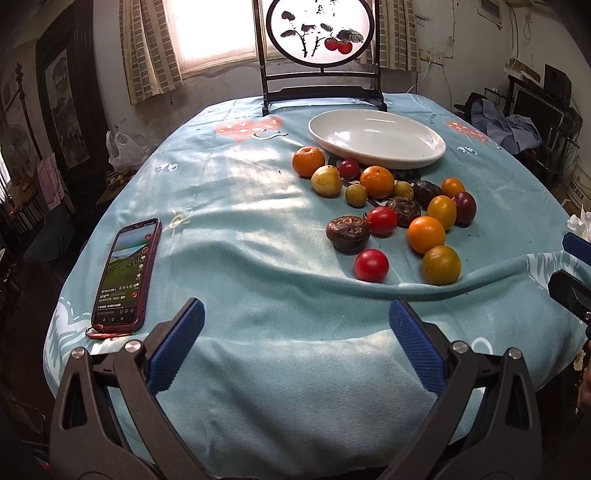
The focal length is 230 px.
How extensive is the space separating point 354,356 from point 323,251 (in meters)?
0.112

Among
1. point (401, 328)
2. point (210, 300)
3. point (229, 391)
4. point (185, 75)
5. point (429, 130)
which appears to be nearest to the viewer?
point (401, 328)

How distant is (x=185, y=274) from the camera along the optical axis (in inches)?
8.22

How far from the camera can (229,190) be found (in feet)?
0.996

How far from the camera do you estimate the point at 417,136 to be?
1.297 feet

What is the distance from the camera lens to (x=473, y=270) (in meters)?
0.178

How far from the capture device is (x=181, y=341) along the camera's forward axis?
8.2 cm

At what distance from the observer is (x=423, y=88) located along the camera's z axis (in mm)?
1015

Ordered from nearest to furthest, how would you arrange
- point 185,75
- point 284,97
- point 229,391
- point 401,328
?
1. point 401,328
2. point 229,391
3. point 284,97
4. point 185,75

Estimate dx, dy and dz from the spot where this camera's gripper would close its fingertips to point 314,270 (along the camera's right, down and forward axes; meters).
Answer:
(0.017, -0.002, 0.074)

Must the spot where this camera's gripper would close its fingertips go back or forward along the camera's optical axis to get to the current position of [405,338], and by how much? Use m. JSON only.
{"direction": "back", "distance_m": 0.043}

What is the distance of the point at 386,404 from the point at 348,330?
6.8cm

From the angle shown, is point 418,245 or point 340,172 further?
point 340,172

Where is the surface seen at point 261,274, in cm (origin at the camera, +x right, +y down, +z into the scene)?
(-3.0, 3.7, 20.0)

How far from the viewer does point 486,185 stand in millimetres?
281

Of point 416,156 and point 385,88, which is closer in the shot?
point 416,156

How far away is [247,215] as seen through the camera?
10.37 inches

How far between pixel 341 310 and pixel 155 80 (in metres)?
1.285

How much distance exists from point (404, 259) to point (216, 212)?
22.2 cm

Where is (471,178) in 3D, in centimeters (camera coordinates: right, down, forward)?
(30.5, -9.7, 29.7)

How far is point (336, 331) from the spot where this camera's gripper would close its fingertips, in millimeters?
59

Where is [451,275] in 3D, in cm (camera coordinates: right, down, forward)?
(13.3, 3.5, 15.8)

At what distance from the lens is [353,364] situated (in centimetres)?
12.3

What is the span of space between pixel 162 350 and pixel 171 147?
493 millimetres

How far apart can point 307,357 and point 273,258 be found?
10.2 centimetres

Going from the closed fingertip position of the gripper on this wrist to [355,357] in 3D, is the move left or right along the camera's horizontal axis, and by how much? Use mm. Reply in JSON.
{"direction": "right", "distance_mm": 38}
